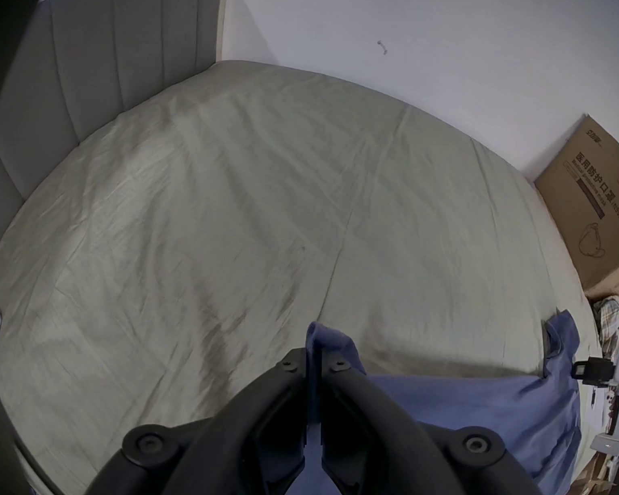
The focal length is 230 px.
Along the viewing direction, how far away is pixel x=455, y=112, in centimeters? Return JSON.
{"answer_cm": 65.9}

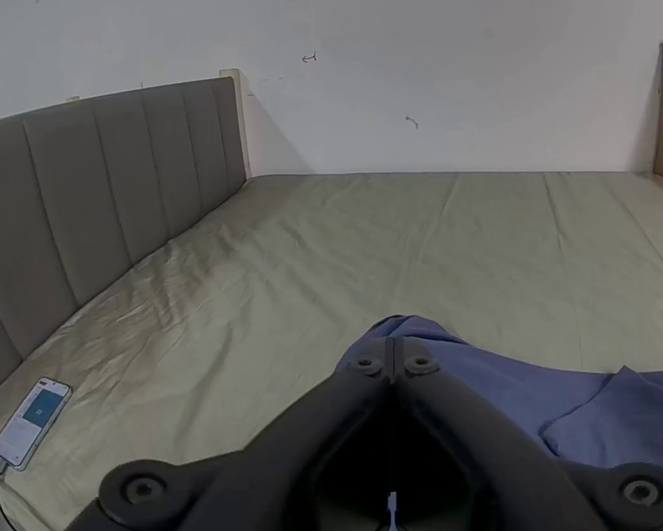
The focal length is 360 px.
Along the viewing direction, how far away is pixel x=100, y=86, in centimeters? Return JSON.
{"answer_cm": 127.0}

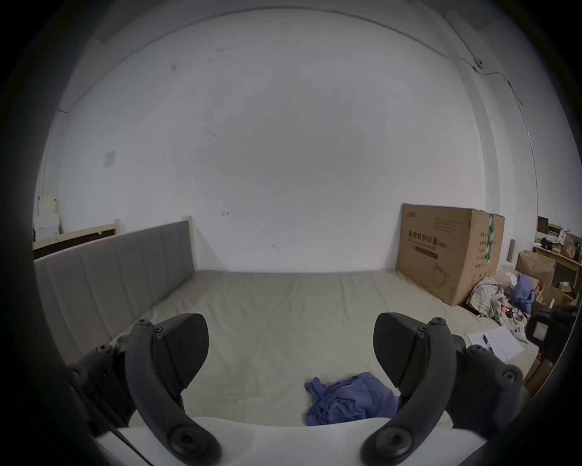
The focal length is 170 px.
Along the viewing direction, how far away is pixel x=322, y=382, in centimeters? Return JSON.
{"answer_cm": 33.7}

